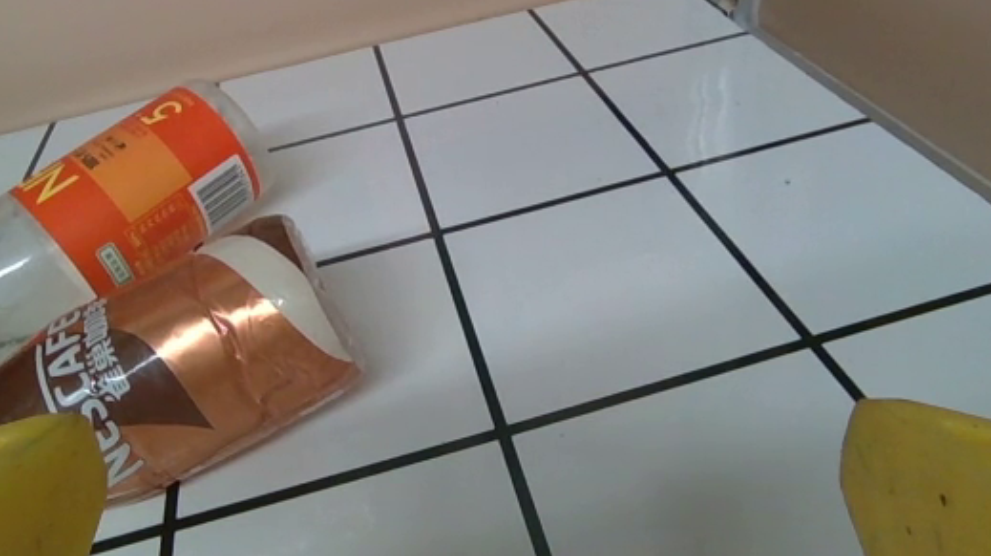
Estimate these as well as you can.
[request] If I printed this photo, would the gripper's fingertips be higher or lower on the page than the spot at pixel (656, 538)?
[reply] higher
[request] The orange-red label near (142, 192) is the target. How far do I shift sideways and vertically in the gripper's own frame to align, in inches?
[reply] 4.5 to the left, then 2.3 down
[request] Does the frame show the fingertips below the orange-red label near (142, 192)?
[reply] yes
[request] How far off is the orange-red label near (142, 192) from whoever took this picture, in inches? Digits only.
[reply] 10.9
